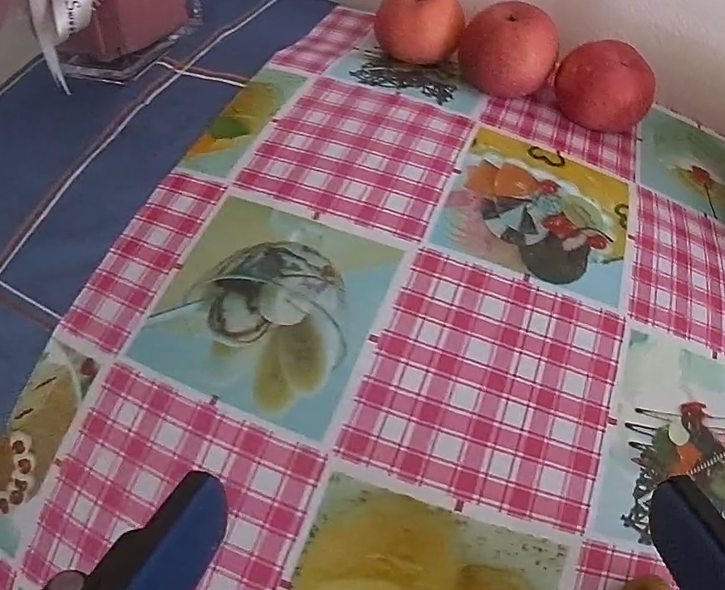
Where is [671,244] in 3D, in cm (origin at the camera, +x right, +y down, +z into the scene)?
(19.4, -3.5, 28.0)

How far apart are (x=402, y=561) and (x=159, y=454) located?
0.118 meters

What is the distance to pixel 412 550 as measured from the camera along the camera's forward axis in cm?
19.3

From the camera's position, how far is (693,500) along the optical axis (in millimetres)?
80

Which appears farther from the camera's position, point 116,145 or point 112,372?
point 116,145

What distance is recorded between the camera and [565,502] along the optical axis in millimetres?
203

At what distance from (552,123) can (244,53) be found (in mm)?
251

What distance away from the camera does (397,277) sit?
264 mm

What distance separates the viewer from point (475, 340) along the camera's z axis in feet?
0.809

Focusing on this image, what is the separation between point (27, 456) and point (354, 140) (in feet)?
0.861

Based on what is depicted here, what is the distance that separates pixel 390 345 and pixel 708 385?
0.177 metres

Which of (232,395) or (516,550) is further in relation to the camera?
(232,395)

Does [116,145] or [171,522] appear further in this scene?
[116,145]

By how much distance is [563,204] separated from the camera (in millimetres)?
292

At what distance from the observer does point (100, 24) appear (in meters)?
0.325

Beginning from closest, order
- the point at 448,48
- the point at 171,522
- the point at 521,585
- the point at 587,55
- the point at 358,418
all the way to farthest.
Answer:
the point at 171,522 < the point at 521,585 < the point at 358,418 < the point at 587,55 < the point at 448,48

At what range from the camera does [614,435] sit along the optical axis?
0.220 metres

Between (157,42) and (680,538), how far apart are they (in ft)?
1.539

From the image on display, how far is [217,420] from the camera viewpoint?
0.729 ft

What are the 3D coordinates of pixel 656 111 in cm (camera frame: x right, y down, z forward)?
(24.6, -16.3, 36.5)

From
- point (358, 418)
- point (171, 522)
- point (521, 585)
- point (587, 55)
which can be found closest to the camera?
point (171, 522)

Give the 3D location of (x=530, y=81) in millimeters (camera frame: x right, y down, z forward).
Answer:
(116, -156, 331)

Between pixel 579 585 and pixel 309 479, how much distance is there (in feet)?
0.422
